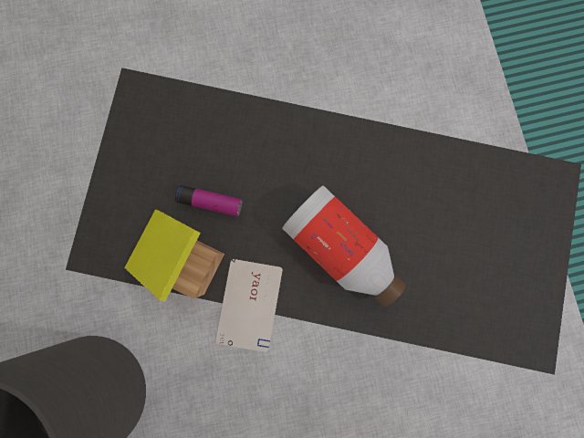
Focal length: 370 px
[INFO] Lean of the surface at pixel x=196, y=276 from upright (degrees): 90
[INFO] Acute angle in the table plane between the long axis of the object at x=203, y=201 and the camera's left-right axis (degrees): 13
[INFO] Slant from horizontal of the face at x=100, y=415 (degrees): 88
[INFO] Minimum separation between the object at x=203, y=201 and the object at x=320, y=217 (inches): 2
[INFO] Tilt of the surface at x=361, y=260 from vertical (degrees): 86
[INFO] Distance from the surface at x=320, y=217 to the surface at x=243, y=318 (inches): 5
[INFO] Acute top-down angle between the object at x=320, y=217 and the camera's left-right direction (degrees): 44
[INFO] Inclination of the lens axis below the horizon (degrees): 84
